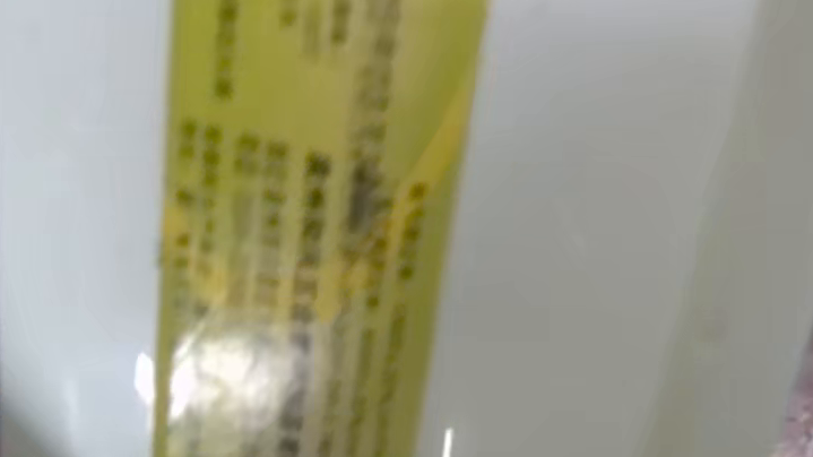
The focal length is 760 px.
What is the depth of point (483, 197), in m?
0.07
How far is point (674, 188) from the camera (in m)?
0.07
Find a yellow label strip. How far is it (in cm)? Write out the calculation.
Location: (346, 110)
Opposite edges: (170, 75), (466, 124)
Size in pixels = sqrt((466 - 170)^2 + (124 - 75)^2) = 300 px
Real size ≈ 2.9 cm
Depth = focal length * real size / size in pixels = 760 * 2.9 / 300 = 7.3 cm
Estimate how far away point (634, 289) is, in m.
0.07
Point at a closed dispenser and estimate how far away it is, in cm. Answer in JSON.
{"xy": [616, 51], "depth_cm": 6.4}
